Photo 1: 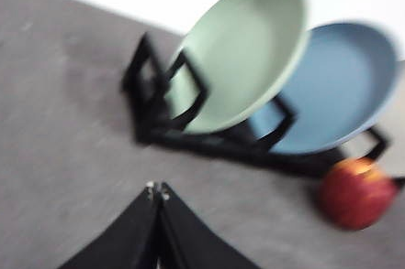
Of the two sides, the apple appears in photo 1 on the right.
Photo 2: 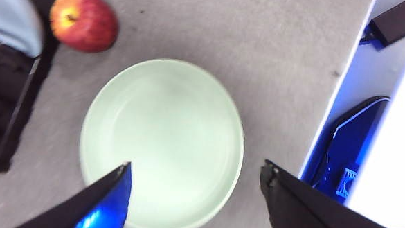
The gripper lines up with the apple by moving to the left.
